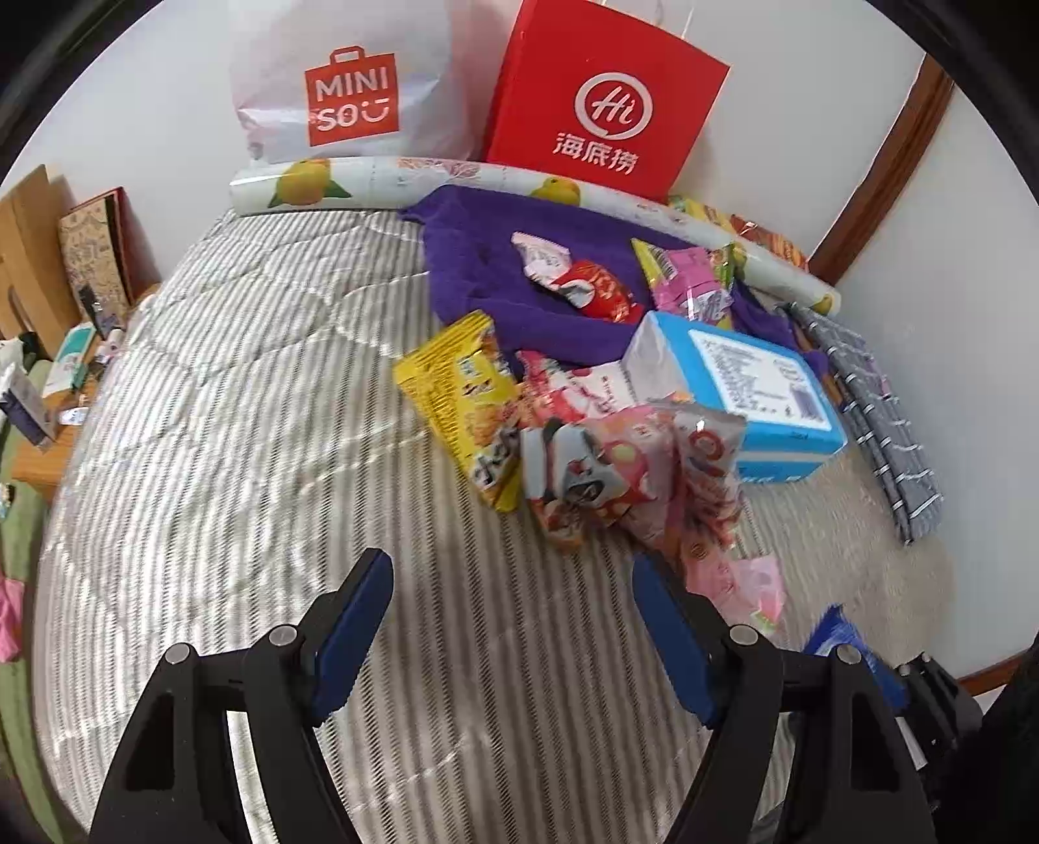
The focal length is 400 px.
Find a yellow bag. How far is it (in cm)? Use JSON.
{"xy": [465, 401], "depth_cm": 16.8}
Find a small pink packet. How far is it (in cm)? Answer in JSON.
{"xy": [743, 582], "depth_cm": 17.4}
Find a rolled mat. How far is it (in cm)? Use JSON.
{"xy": [390, 184], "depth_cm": 29.5}
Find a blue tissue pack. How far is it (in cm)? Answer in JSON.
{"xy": [741, 388], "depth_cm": 19.2}
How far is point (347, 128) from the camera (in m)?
0.257
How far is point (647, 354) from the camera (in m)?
0.216
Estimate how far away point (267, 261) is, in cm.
25.2
